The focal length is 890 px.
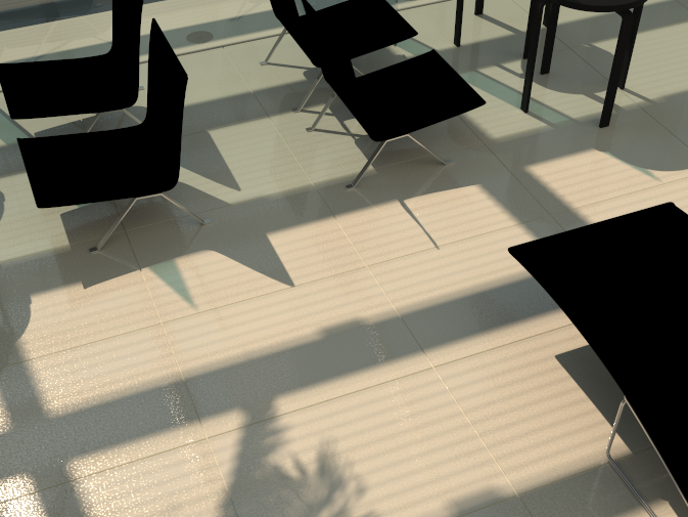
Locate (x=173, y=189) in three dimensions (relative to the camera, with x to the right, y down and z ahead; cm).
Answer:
(-101, -39, 544)

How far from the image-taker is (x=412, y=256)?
492 cm

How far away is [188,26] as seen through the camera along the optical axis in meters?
6.61

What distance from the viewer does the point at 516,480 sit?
373 centimetres

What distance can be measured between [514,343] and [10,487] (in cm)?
243

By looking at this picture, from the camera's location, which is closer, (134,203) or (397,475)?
(397,475)

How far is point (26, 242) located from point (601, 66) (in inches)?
158

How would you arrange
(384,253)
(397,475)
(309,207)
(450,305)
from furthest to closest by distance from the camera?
(309,207) > (384,253) > (450,305) > (397,475)

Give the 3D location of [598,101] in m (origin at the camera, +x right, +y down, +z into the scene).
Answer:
(1.68, -1.01, 6.12)

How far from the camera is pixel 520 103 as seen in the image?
611cm

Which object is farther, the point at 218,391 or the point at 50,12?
the point at 50,12

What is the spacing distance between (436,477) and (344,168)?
2378 millimetres

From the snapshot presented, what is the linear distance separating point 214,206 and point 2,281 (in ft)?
4.09

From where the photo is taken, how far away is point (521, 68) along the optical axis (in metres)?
6.48

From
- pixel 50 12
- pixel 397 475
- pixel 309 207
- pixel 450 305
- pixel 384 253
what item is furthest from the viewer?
pixel 50 12

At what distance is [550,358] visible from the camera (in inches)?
169

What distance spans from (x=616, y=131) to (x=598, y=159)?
35 cm

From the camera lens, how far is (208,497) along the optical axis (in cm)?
369

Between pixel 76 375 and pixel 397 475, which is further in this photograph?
pixel 76 375

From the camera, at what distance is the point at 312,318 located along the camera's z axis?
179 inches

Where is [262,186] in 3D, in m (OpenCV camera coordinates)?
(-0.49, -0.41, 5.44)

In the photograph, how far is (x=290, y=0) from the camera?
5.72m

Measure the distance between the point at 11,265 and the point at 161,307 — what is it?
0.93m
